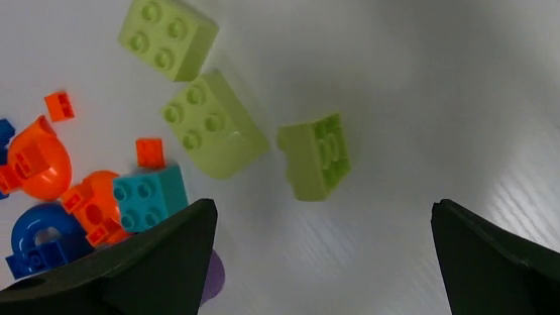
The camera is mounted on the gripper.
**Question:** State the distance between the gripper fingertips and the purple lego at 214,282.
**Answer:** Approximately 11.1 cm.

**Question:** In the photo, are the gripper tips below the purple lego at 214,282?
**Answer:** No.

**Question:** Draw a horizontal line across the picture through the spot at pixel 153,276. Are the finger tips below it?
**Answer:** No.

